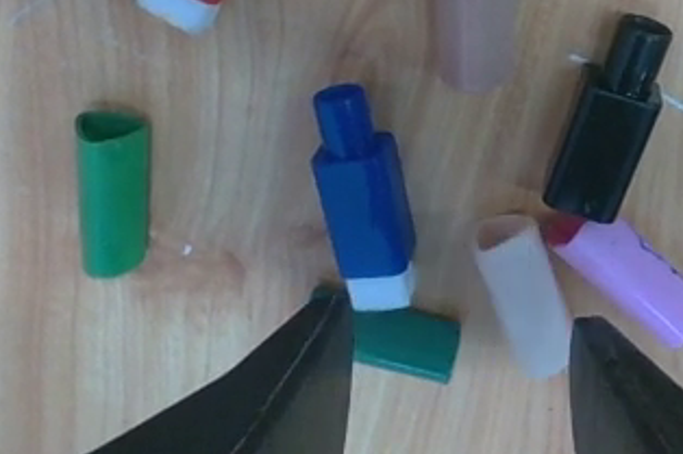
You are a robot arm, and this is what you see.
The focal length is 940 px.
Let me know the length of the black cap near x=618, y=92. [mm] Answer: 34 mm
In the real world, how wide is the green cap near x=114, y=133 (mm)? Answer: 12 mm
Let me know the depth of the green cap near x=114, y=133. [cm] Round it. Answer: 17 cm
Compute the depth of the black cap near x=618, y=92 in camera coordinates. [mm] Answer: 147 mm
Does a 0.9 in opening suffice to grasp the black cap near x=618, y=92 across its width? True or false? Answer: True
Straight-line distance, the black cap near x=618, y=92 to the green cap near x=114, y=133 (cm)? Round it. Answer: 9 cm
